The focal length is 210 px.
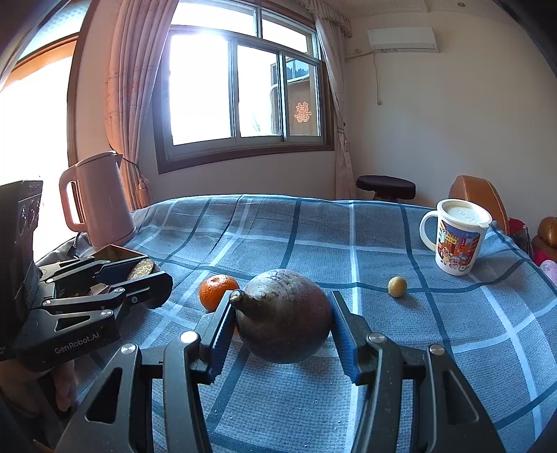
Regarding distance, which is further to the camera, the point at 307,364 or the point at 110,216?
the point at 110,216

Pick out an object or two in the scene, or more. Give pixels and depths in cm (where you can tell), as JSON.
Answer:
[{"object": "large purple-brown pointed fruit", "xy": [284, 315], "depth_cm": 8.9}, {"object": "small yellow fruit", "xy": [397, 286], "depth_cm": 22.7}, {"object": "blue checked cloth", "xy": [348, 237], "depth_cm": 35.9}, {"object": "pink kettle", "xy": [97, 202]}, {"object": "lid", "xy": [462, 212], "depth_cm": 24.2}]

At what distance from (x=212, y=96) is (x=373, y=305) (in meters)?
1.588

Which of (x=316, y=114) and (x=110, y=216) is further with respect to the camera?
(x=316, y=114)

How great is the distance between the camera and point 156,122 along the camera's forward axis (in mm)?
942

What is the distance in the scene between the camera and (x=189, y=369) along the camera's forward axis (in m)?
0.056

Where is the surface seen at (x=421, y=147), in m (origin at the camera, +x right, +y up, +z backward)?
(1.484, 0.977, -1.747)

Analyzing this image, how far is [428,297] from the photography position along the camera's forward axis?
22.0cm

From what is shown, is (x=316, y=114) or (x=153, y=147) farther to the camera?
(x=316, y=114)

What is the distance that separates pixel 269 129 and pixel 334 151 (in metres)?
0.883

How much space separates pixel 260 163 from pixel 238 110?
45.9 cm

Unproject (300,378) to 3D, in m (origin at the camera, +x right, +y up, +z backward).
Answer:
(0.016, -0.116, -0.152)

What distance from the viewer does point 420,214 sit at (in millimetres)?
344

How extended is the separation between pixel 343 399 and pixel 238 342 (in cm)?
11.3

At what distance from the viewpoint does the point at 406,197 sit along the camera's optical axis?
5.576 feet

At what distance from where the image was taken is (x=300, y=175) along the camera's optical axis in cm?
195.3

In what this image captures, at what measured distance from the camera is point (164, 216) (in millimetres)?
467

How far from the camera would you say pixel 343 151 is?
84.99 inches
